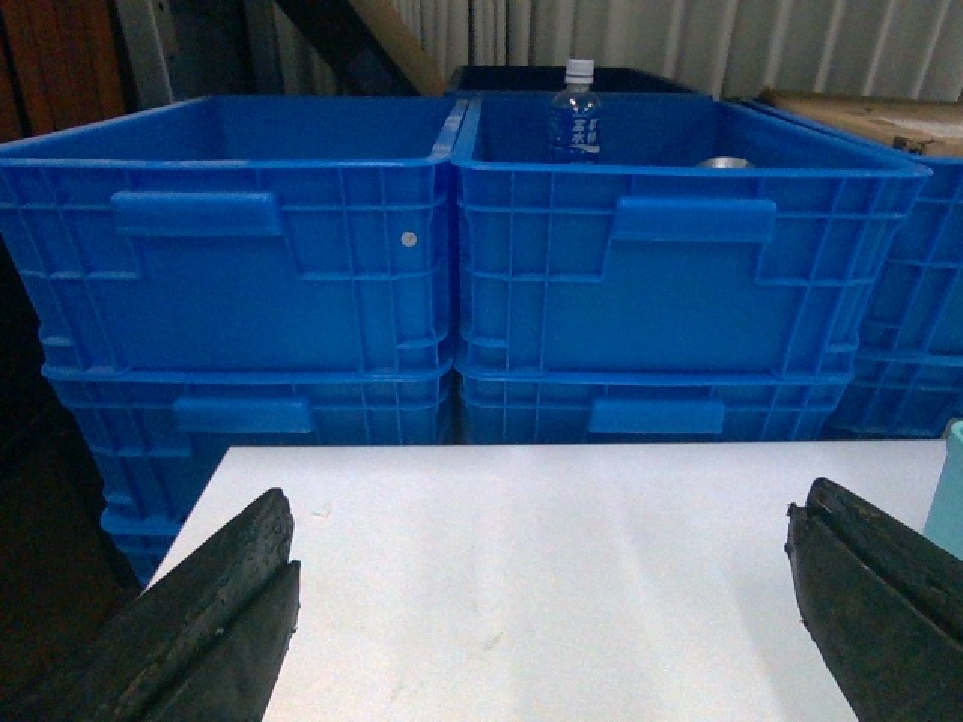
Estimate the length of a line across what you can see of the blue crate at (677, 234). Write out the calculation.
True size ≈ 29.8 cm
Opposite edges: (461, 232), (892, 237)
Size in the image = √((892 − 461)² + (237 − 232)²) = 431 px
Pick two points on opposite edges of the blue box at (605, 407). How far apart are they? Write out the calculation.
True size ≈ 29.9 cm
Opposite edges: (461, 403), (828, 415)
Size in the image = √((828 − 461)² + (415 − 403)²) = 367 px
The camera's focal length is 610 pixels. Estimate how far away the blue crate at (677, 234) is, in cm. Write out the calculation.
Distance = focal length × true size ÷ size in the image = 610 × 29.8 ÷ 431 = 42.2 cm
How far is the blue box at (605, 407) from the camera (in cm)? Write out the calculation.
Distance = focal length × true size ÷ size in the image = 610 × 29.9 ÷ 367 = 49.7 cm
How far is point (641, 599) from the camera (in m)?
0.354
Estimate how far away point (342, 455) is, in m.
0.466
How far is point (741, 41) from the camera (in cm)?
175.4
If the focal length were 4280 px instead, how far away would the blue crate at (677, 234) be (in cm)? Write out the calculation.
Distance = focal length × true size ÷ size in the image = 4280 × 29.8 ÷ 431 = 295.9 cm
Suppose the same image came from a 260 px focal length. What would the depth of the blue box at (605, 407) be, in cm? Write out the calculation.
Distance = focal length × true size ÷ size in the image = 260 × 29.9 ÷ 367 = 21.2 cm
